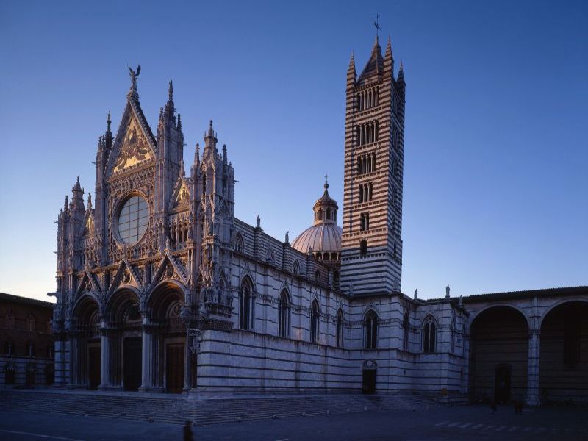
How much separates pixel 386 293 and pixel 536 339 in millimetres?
15618

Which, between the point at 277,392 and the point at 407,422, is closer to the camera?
the point at 407,422

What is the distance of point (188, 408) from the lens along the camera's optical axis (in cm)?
2880

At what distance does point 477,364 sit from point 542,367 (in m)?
6.05

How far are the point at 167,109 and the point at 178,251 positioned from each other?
404 inches

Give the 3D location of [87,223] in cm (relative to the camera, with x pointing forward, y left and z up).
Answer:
(4334, 1530, -24)

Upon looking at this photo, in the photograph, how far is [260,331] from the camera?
127ft

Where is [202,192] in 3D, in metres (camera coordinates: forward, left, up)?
(36.12, 5.64, 1.70)

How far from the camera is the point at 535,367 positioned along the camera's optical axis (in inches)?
2064

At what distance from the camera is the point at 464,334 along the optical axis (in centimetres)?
5544

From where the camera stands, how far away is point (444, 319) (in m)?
49.8

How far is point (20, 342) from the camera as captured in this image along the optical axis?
1994 inches

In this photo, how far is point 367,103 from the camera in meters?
53.6

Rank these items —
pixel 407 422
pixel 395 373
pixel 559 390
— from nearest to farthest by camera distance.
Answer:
1. pixel 407 422
2. pixel 395 373
3. pixel 559 390

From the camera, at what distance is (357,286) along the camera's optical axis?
5028cm

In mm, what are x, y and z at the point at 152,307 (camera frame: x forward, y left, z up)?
(36812, 8885, -5470)

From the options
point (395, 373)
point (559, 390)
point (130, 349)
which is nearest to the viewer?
point (130, 349)

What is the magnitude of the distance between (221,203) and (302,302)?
11691 millimetres

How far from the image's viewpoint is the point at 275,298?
132 feet

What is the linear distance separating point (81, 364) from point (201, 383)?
42.4 ft

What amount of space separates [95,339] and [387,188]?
86.3ft

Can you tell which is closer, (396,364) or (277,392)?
(277,392)

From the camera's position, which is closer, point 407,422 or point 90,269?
point 407,422
